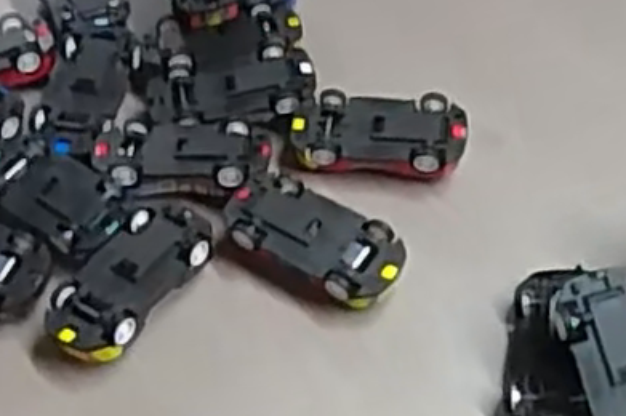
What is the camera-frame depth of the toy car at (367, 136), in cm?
41.5
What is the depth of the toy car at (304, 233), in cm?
38.0
